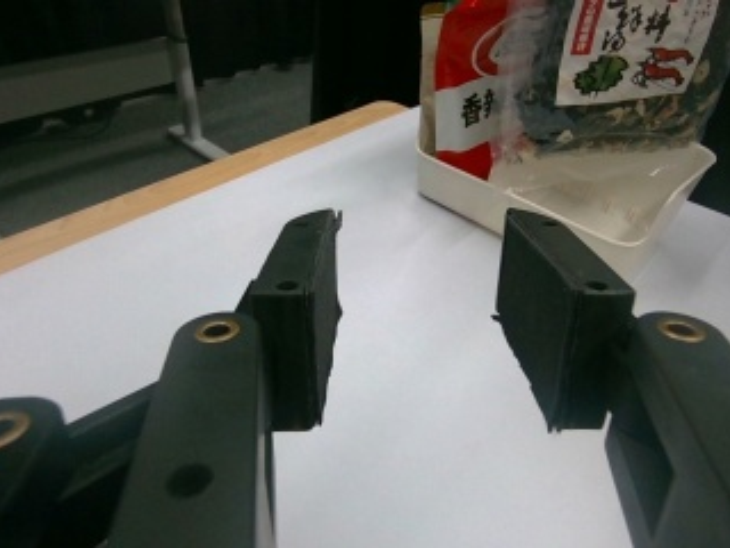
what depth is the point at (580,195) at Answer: About 48.9 centimeters
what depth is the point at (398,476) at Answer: About 27.1 centimeters
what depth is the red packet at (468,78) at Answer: About 39.9 centimeters
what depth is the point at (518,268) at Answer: About 10.2 centimeters
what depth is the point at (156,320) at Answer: About 34.8 centimeters
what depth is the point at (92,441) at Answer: About 6.8 centimeters
